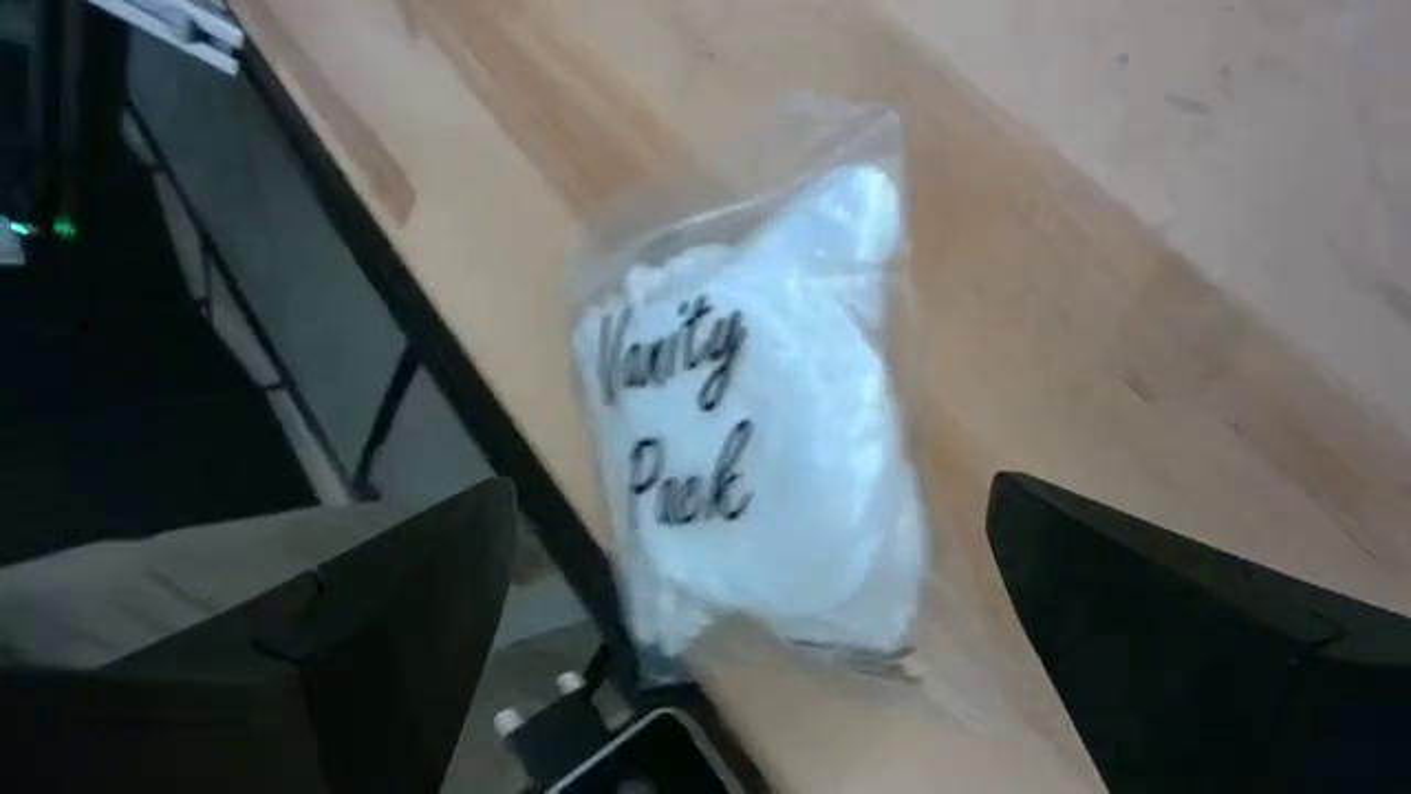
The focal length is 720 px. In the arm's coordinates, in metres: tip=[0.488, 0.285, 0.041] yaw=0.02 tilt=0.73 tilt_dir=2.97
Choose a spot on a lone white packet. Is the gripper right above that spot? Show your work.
Lone white packet: at (761, 486)
Spot straight below the gripper: (815, 493)
Error right in the picture ~ -0.009 m
Error up in the picture ~ 0.000 m
Picture right, in the arm's axes = (cos(yaw), sin(yaw)) = (cos(0.02), sin(0.02)) = (1.000, 0.020)
Picture up, in the arm's axes = (-sin(yaw), cos(yaw)) = (-0.020, 1.000)
Move = error right * picture right + error up * picture up = -0.009 * (1.000, 0.020) + 0.000 * (-0.020, 1.000) = (-0.009, 0.000) m
Goal = tip + move = (0.488, 0.285) + (-0.009, 0.000) = (0.479, 0.285) m
Length of the move = sqrt((-0.009)**2 + 0.000**2) = 0.009 m
Lined up (within 0.02 m)? 0.009 < 0.02, so yes
